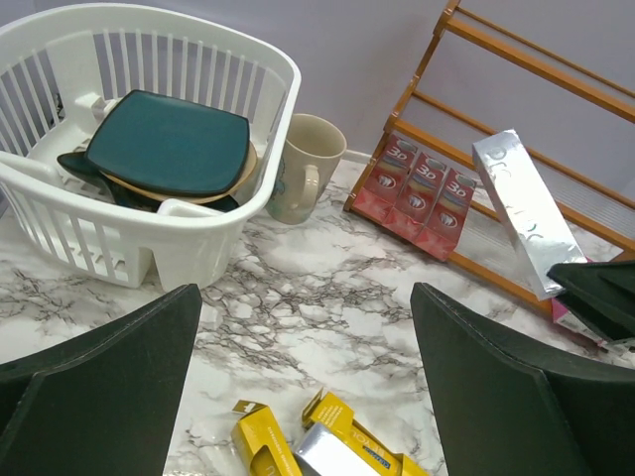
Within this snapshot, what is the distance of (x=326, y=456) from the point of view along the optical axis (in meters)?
0.356

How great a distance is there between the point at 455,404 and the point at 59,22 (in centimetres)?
61.5

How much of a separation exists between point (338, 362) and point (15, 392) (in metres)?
0.433

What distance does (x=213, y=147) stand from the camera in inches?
20.62

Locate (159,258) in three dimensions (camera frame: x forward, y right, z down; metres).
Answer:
(0.382, -0.159, 0.015)

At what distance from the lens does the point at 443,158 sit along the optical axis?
2.348 ft

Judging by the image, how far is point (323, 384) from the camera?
44.6cm

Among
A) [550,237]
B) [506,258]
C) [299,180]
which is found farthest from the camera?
[506,258]

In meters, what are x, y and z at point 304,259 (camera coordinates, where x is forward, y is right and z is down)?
(0.554, -0.023, 0.024)

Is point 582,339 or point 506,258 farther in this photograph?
point 506,258

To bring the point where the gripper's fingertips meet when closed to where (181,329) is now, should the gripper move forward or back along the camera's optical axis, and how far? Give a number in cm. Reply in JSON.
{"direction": "back", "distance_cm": 2.1}

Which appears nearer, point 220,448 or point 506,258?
point 220,448

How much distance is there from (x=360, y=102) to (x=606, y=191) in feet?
1.420

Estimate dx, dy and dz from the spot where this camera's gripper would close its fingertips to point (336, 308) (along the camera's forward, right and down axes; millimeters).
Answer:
(368, 29, 69)

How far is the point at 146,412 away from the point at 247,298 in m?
0.388

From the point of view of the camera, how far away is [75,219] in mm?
338

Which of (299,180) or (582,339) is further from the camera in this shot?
(582,339)

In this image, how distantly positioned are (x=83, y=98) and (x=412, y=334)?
1.882 feet

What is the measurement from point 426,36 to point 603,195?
1.262ft

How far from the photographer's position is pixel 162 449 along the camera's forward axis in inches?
4.43

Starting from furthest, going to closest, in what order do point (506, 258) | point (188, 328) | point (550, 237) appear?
point (506, 258)
point (550, 237)
point (188, 328)

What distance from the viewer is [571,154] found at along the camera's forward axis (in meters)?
0.787

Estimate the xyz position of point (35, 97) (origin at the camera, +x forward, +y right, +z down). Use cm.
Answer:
(48.4, -35.9, -18.3)

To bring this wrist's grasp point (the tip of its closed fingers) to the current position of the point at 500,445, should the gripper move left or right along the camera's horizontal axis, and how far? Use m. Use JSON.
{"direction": "right", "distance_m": 0.043}

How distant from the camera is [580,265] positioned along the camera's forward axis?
1.099ft

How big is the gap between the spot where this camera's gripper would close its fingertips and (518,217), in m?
0.295

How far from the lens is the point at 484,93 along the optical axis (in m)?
0.668
